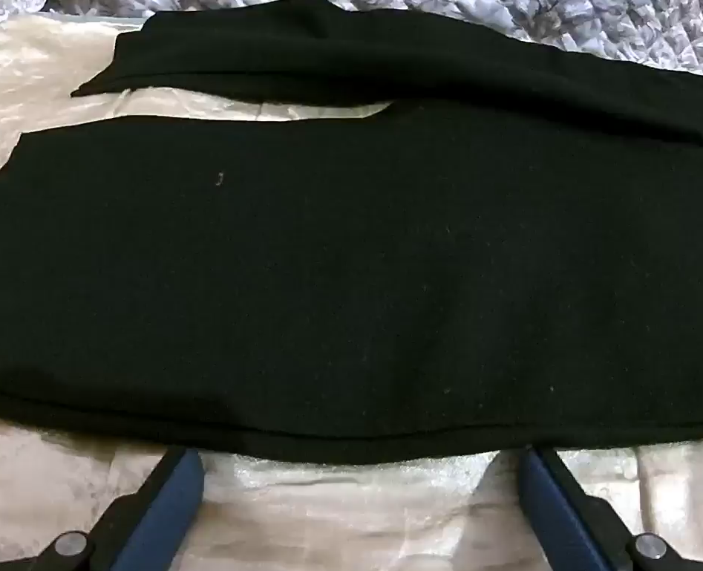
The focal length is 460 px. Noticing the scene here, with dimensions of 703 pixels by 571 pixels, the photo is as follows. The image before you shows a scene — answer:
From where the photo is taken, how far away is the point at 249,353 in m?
0.126

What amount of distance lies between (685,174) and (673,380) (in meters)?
0.157

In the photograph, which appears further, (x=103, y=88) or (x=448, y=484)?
(x=103, y=88)

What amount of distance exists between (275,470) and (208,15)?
339mm

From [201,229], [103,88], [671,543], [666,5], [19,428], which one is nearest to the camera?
[671,543]

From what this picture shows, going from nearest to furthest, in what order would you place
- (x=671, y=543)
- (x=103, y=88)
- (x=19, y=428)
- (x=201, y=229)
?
(x=671, y=543) < (x=19, y=428) < (x=201, y=229) < (x=103, y=88)

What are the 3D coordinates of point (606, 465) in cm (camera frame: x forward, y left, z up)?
(10.5, -7.1, -4.8)

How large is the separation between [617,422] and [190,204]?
167 mm

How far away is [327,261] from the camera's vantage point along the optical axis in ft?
0.504

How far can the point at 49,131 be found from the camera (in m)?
0.195

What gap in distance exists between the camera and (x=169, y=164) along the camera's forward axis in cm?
18.8

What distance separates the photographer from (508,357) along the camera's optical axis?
120 mm

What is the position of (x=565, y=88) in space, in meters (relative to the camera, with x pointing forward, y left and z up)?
(0.228, -0.123, 0.117)

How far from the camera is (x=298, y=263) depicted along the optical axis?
0.502ft

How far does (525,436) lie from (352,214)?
4.02 inches

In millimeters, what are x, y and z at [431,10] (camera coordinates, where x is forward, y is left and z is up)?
(343, -69, 243)

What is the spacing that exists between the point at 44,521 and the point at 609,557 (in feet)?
0.436

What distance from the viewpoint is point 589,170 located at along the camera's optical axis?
194 millimetres

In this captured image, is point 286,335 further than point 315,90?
No

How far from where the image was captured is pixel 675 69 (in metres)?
0.369

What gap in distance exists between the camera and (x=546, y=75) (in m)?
0.231

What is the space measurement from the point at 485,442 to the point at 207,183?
147 mm
